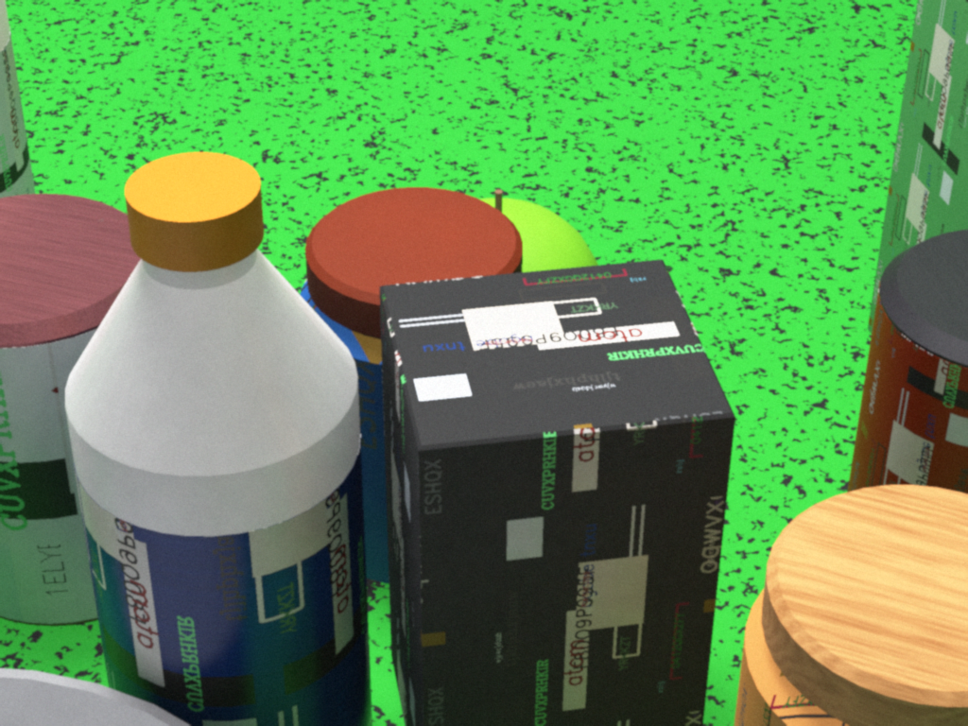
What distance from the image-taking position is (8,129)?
2.048 feet

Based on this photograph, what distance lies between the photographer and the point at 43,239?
0.537 metres

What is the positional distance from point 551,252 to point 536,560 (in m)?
0.187

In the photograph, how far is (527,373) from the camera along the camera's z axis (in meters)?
0.452

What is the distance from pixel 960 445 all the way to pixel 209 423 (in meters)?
0.195

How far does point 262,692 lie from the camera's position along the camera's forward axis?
0.473m

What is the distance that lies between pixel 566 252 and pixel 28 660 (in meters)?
0.213

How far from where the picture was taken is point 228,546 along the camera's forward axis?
443 millimetres

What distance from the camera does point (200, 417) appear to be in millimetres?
429

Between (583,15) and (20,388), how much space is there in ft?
1.498

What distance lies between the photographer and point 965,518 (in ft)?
1.273

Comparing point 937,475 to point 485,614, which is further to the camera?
point 937,475

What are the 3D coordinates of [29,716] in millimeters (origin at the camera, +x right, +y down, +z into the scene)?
(-113, 88, 478)

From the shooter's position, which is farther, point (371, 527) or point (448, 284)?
point (371, 527)

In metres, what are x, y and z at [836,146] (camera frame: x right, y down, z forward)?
(0.148, -0.090, 0.802)

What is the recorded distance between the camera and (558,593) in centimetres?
46.3

